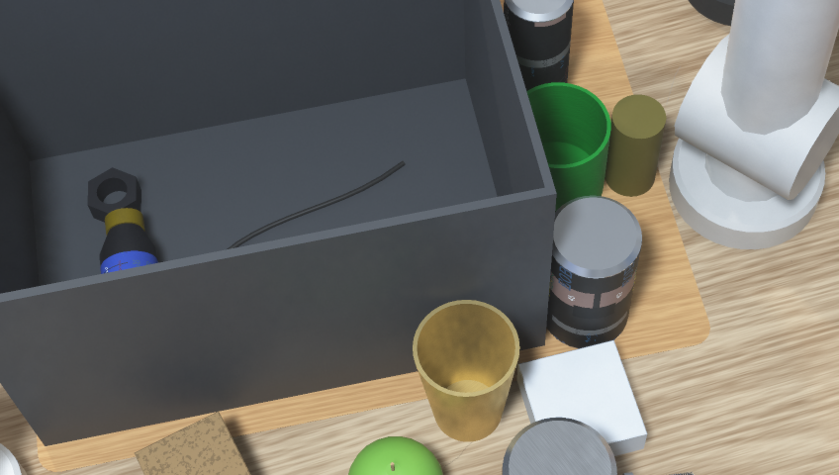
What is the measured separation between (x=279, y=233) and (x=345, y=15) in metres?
0.18

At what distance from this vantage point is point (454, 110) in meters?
1.22

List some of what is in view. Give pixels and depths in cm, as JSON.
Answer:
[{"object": "can", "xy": [592, 270], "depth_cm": 100.1}]

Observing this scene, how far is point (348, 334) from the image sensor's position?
1.03m

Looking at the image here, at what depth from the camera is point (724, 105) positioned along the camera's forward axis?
1049 millimetres

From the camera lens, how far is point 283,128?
1.21 meters

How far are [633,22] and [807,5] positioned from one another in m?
0.37

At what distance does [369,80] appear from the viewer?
1206mm

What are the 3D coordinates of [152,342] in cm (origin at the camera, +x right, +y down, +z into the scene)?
(-17.8, 7.0, 97.9)

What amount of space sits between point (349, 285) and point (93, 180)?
30.7 cm

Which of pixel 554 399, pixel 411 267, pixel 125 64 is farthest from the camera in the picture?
pixel 125 64

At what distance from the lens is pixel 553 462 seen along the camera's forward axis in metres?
0.95

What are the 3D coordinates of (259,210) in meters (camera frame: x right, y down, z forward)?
(-0.128, -0.022, 1.174)

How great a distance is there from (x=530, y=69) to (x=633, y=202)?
0.13m

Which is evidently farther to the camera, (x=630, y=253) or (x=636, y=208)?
(x=636, y=208)

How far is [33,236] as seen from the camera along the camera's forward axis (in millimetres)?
1163

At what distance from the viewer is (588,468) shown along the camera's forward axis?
3.092 feet

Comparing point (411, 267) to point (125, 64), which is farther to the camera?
point (125, 64)
